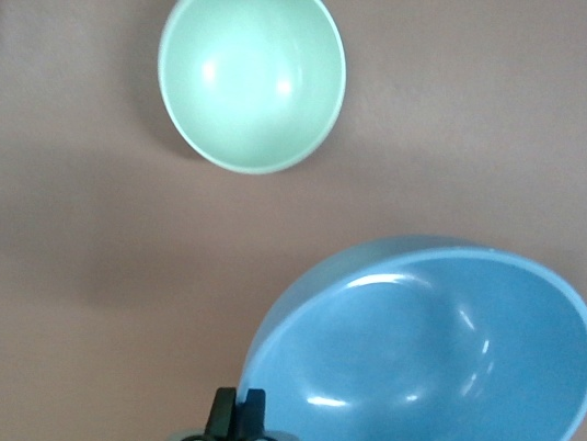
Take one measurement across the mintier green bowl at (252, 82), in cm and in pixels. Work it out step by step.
Real span ≈ 13.5 cm
Opposite edges: (160, 87), (345, 87)
Apparent span = 345 − 160 = 185 px
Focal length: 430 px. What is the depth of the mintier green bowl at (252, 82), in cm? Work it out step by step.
Distance from the camera = focal length × real span / apparent span = 430 × 13.5 / 185 = 31.4 cm
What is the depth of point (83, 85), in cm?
33.2
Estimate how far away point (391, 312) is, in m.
0.194
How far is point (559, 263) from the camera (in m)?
0.490
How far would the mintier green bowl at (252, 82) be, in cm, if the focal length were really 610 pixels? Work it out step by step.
Distance from the camera = focal length × real span / apparent span = 610 × 13.5 / 185 = 44.5 cm
